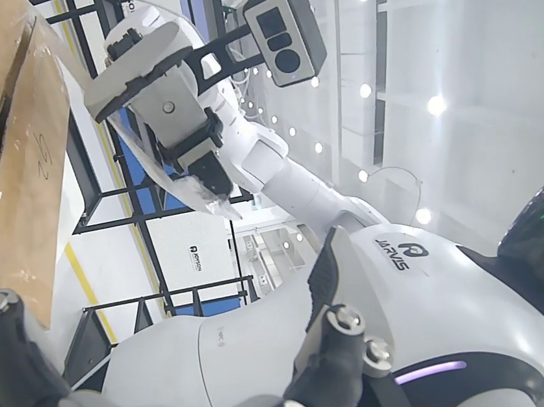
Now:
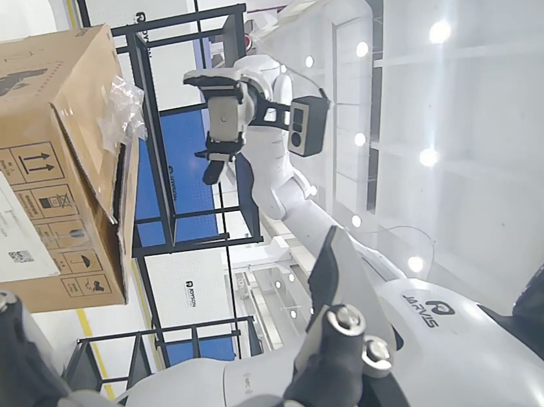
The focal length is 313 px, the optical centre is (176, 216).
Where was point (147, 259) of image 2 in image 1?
[149, 224]
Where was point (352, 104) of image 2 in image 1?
[356, 53]
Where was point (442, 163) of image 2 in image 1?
[451, 110]
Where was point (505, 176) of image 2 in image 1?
[515, 122]
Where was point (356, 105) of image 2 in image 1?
[360, 54]
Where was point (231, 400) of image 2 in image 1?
[204, 353]
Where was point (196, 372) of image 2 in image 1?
[173, 328]
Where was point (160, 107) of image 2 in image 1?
hidden
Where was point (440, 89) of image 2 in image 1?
[447, 31]
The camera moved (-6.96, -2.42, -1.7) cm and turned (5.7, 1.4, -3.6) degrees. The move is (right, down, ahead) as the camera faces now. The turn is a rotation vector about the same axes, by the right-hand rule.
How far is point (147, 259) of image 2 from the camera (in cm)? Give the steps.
In image 1: (149, 224)
Lens distortion: small
Corrected for the turn = (149, 224) rotated by (-5.7, -1.4, 3.6) degrees = (140, 253)
Shift in x = 140 − 147 = -7 px, too small to triangulate
Depth ≈ 351.8 cm
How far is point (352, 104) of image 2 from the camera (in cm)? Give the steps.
In image 1: (356, 53)
Lens distortion: too large to triangulate
Depth ≈ 481.0 cm
